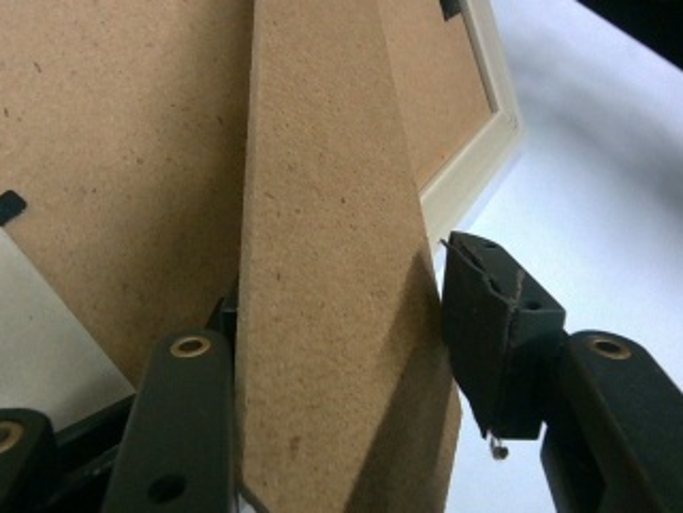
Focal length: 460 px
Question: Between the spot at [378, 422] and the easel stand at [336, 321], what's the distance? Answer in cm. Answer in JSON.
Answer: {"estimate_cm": 1.9}

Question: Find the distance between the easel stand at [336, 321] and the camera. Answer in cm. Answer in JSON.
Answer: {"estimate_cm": 8.3}

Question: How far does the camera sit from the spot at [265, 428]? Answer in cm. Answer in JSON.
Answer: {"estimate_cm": 6.7}

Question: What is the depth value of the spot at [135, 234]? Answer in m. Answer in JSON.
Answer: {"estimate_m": 0.126}

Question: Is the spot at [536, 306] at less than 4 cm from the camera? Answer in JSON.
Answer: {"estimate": false}

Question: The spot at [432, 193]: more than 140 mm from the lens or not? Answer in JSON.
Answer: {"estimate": true}

